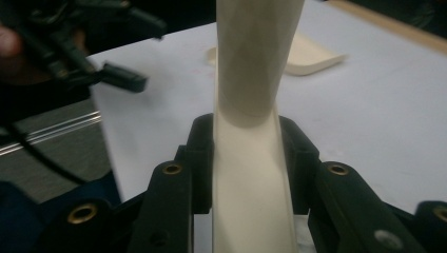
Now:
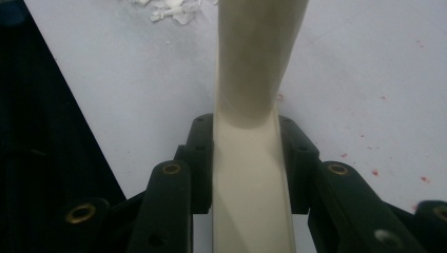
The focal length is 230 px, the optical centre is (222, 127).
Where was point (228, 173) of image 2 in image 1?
moved
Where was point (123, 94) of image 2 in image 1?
out of view
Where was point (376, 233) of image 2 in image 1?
on the gripper
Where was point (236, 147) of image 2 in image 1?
moved
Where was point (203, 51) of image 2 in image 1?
out of view
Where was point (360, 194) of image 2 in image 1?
on the gripper
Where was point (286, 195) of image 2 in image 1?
moved
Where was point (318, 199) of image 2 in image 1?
on the gripper
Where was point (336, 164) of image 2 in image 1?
on the gripper
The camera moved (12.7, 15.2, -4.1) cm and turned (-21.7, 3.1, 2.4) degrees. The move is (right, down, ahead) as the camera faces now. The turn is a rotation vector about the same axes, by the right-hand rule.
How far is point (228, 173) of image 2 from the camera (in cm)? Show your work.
Same point in image 1: it moved, so can't triangulate
Depth by eye ≈ 8.5 cm
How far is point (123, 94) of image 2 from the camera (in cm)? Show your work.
Same point in image 1: out of view, so can't triangulate
Depth by eye ≈ 20.7 cm
